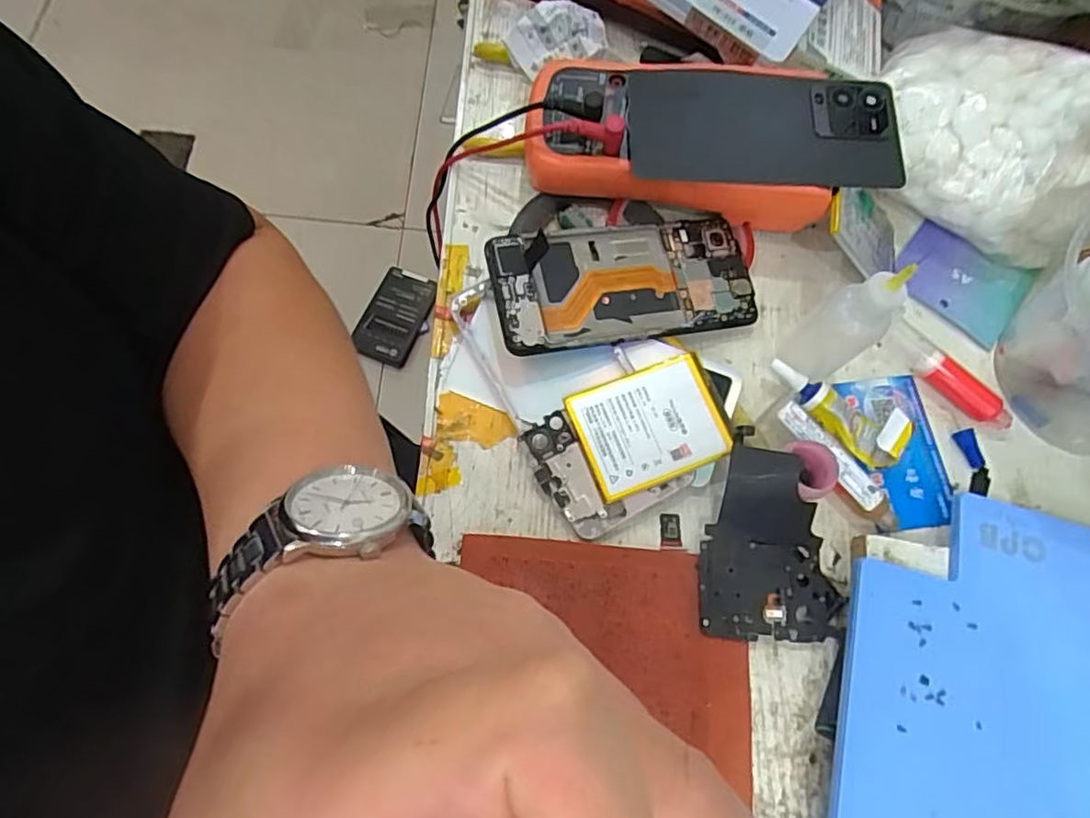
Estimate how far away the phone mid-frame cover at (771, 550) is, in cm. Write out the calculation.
Edge pixels: (738, 433), (738, 640)
Actual size across the line of sight: about 10.7 cm
Apparent size = 640 - 433 = 207 px
Focal length: about 640 px
Distance = focal length * actual size / apparent size = 640 * 10.7 / 207 = 33.1 cm
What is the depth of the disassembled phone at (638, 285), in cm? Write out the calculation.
Edge pixels: (493, 300), (746, 266)
Actual size across the line of sight: about 14.7 cm
Apparent size = sqrt((746 - 493)^2 + (300 - 266)^2) = 255 px
Distance = focal length * actual size / apparent size = 640 * 14.7 / 255 = 36.9 cm
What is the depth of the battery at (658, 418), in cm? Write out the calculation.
Edge pixels: (583, 456), (715, 400)
Actual size across the line of sight: about 7.7 cm
Apparent size = sqrt((715 - 583)^2 + (456 - 400)^2) = 143 px
Distance = focal length * actual size / apparent size = 640 * 7.7 / 143 = 34.5 cm
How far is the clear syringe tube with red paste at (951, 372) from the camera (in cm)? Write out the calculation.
Edge pixels: (890, 331), (1007, 425)
Actual size across the line of sight: about 8.9 cm
Apparent size = sqrt((1007 - 890)^2 + (425 - 331)^2) = 150 px
Distance = focal length * actual size / apparent size = 640 * 8.9 / 150 = 38.0 cm
